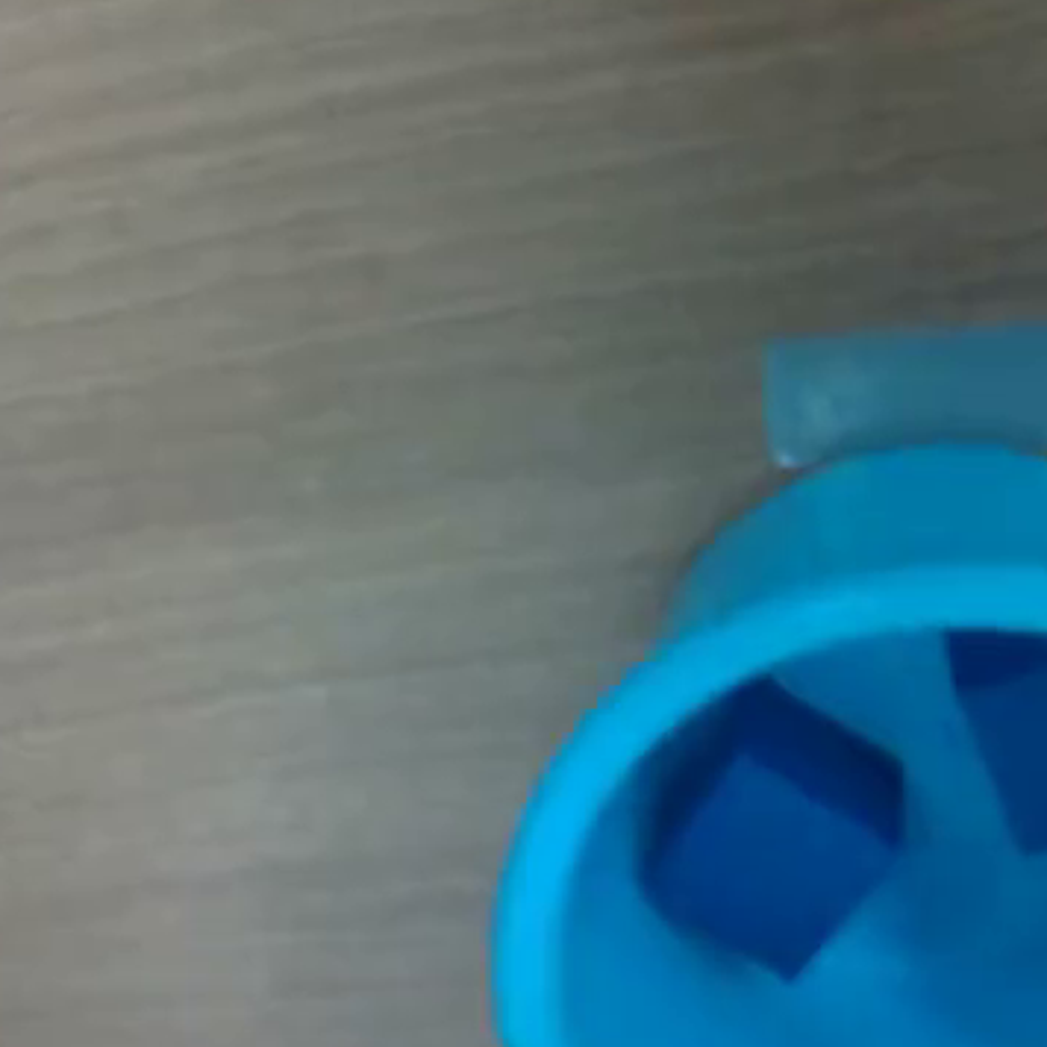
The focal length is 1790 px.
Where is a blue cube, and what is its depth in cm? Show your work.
Pixel: (774, 836)
Edges: (708, 936), (840, 727)
Size in pixels = √((840 − 708)² + (936 − 727)²) = 247 px
Physical size ≈ 3.3 cm
Depth = focal length × physical size / size in pixels = 1790 × 3.3 / 247 = 23.9 cm
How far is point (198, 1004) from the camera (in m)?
0.293
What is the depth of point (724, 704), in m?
0.246
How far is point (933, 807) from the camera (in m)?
0.259
